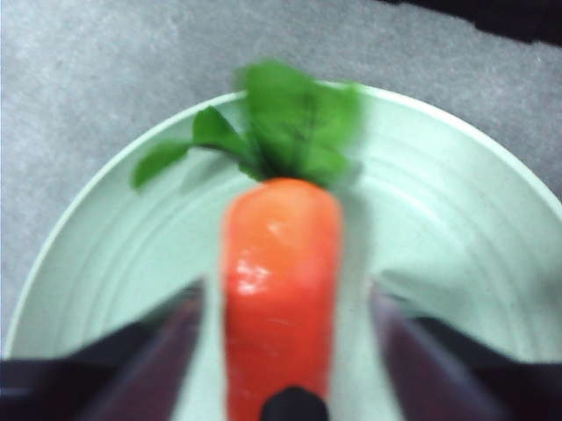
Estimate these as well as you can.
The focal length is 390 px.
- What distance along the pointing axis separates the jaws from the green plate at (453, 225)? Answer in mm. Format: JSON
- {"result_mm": 16}
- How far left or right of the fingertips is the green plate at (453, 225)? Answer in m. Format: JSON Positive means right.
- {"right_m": 0.060}
